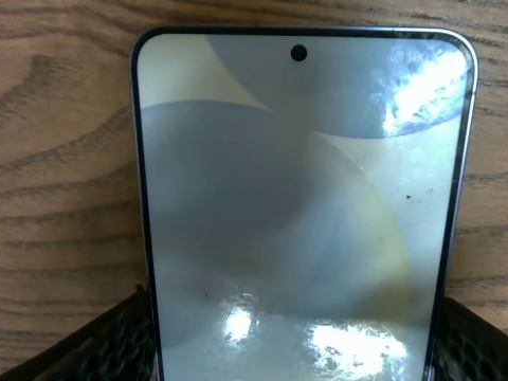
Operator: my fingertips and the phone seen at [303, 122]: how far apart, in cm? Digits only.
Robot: 5.3
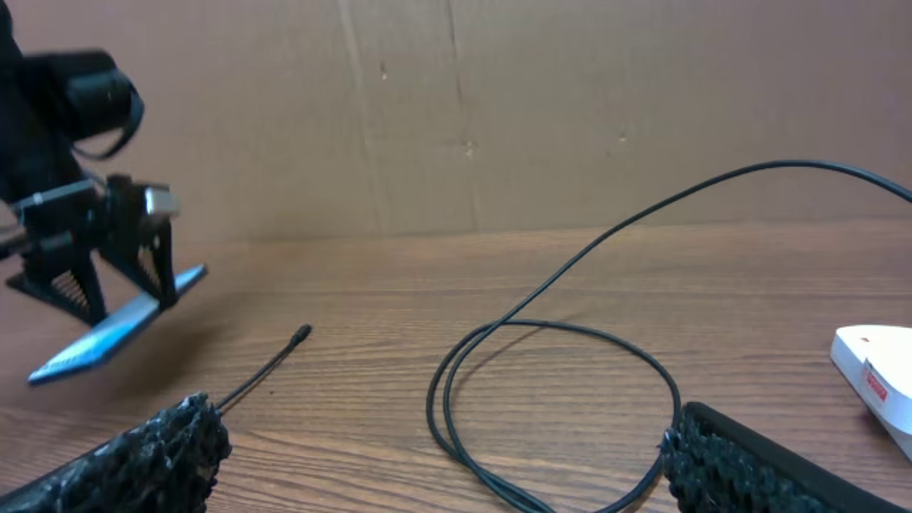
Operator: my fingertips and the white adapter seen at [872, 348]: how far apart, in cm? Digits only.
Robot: 35.4
